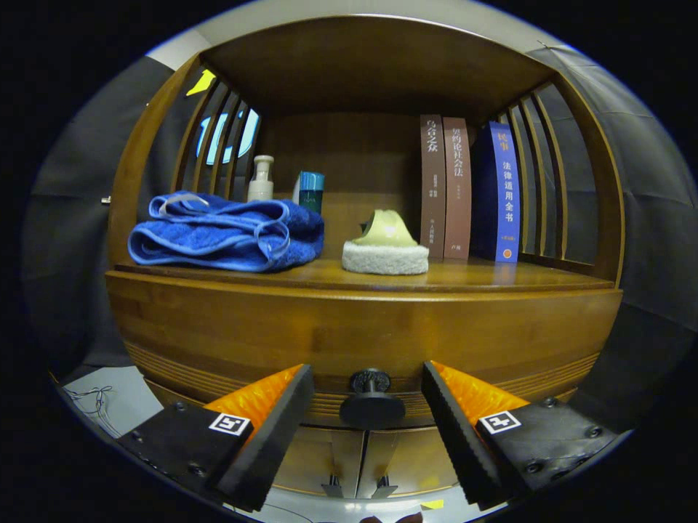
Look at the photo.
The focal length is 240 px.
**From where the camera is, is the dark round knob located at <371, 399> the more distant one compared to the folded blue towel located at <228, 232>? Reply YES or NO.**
NO

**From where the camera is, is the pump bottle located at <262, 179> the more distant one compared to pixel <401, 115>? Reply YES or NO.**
NO

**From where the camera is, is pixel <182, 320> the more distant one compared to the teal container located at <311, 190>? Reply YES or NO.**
NO

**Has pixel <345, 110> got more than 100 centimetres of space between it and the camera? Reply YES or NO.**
NO

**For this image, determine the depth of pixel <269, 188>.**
Roughly 36.6 centimetres from the viewpoint.

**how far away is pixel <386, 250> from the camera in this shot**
Maybe 18.1 centimetres.

